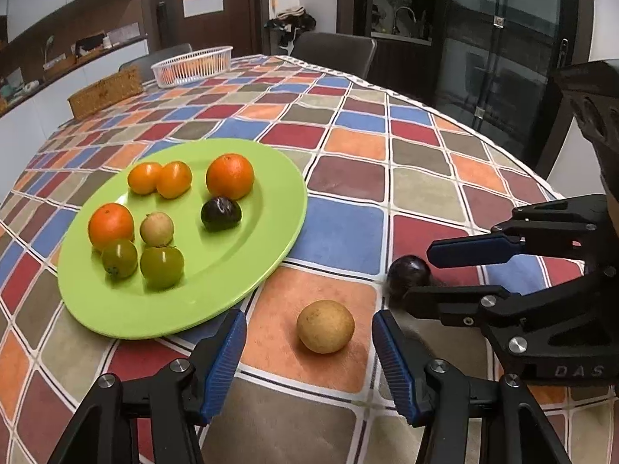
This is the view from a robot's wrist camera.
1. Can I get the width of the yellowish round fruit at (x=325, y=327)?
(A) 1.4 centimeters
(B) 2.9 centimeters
B
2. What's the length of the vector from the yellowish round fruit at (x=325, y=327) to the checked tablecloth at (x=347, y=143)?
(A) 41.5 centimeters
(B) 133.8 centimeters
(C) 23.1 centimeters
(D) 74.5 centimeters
C
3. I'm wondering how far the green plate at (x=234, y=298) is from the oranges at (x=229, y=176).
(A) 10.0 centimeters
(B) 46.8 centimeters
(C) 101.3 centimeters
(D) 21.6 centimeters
A
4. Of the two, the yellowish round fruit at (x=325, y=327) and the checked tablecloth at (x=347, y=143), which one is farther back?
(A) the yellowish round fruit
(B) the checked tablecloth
B
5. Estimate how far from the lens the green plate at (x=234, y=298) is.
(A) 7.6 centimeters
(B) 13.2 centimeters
B
